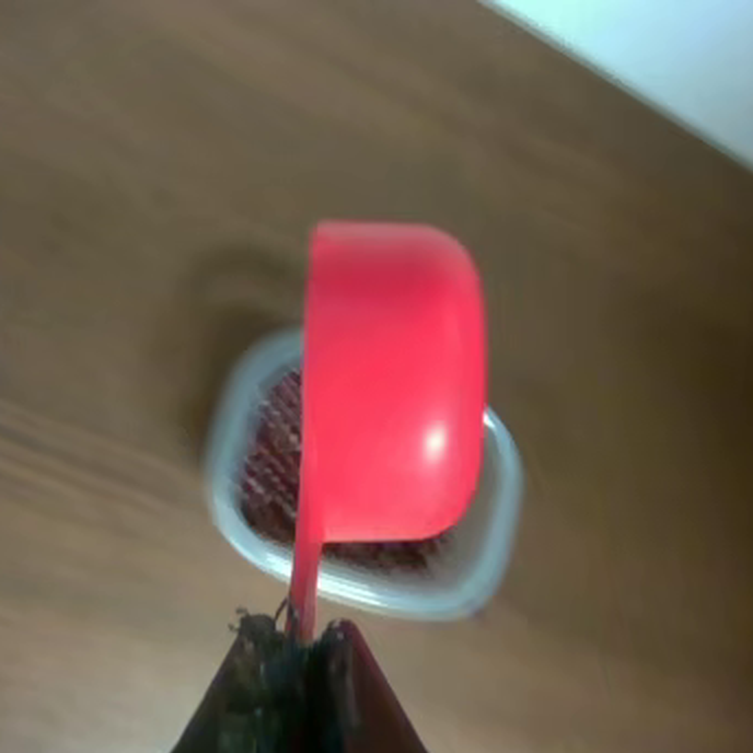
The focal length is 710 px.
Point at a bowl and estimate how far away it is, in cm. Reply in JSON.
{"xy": [441, 592], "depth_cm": 36.2}
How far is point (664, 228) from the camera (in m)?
0.56
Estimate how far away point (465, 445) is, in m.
0.10
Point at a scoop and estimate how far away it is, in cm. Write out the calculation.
Location: (392, 320)
Edges: (303, 430), (480, 440)
Size in pixels = √((480 - 303)² + (440 - 430)²) = 177 px
True size ≈ 2.5 cm
Distance = focal length · true size / size in pixels = 710 · 2.5 / 177 = 10.0 cm
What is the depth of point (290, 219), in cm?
43.9
